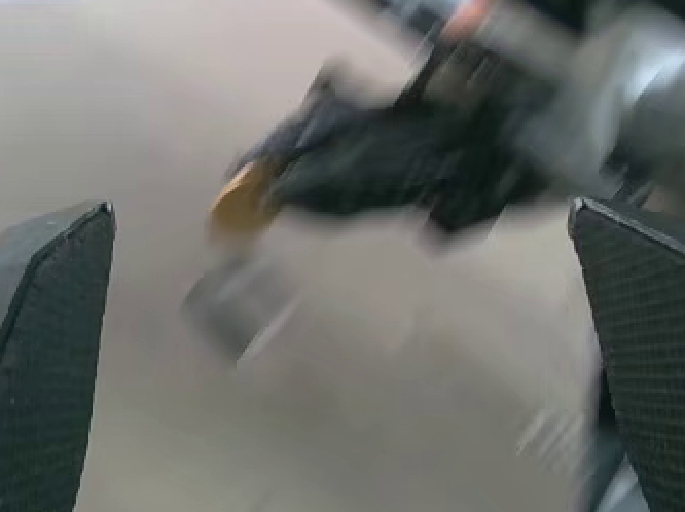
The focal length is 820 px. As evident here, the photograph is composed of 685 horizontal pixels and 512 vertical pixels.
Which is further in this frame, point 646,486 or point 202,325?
point 202,325

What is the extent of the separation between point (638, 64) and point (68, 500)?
0.758ft

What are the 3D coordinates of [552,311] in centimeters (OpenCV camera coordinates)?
(11.1, 2.9, 44.6)

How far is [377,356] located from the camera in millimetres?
326

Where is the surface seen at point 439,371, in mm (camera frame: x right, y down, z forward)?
(39, 47, 344)

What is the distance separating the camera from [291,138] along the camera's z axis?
0.780 ft

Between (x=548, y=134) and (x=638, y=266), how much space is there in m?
0.174

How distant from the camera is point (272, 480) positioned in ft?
0.813

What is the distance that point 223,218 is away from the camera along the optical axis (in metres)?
0.232

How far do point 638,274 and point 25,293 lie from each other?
0.208 feet

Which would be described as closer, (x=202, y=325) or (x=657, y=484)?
(x=657, y=484)

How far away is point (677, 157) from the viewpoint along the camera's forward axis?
1.068 ft

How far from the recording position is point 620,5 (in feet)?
0.775

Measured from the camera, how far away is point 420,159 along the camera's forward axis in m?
0.241

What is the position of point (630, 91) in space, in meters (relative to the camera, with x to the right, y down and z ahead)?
(0.092, -0.053, 0.263)

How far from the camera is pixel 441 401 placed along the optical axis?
0.329 m

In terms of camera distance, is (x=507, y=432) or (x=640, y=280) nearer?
(x=640, y=280)

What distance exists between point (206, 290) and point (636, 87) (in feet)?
0.529

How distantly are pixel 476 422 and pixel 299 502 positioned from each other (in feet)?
0.354

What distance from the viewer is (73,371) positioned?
8.3cm

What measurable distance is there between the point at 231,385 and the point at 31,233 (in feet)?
0.619
